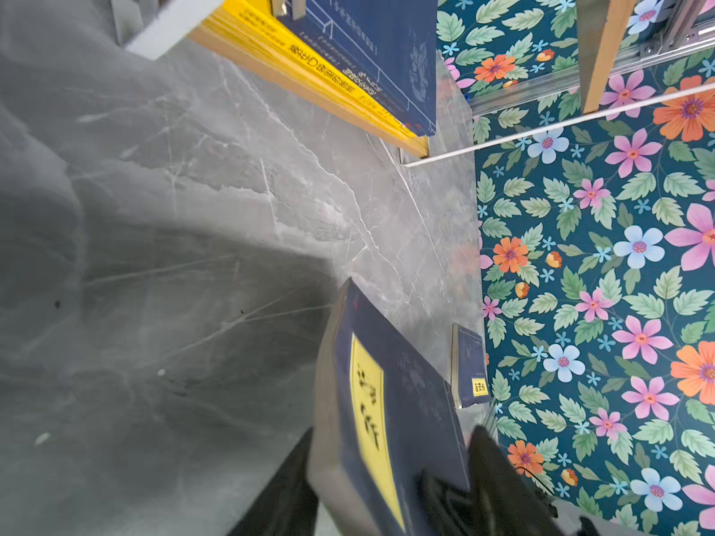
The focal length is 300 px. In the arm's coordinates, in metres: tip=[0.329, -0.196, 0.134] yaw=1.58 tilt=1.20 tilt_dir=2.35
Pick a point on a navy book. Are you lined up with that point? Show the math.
Navy book: pixel (375, 38)
Going straight down, the gripper lands at: (180, 411)
Gap right in the picture ~ 0.042 m
Gap up in the picture ~ 0.214 m
Picture right, in the arm's axes = (cos(yaw), sin(yaw)) = (cos(1.58), sin(1.58)) = (-0.009, 1.000)
Picture up, in the arm's axes = (-sin(yaw), cos(yaw)) = (-1.000, -0.009)
Move = gap right * picture right + gap up * picture up = 0.042 * (-0.009, 1.000) + 0.214 * (-1.000, -0.009) = (-0.214, 0.040) m
New position = tip + move = (0.329, -0.196) + (-0.214, 0.040) = (0.115, -0.156) m
Distance to move = sqrt((-0.214)**2 + 0.040**2) = 0.218 m
Lined up (within 0.02 m)? 0.218 >= 0.02, so no
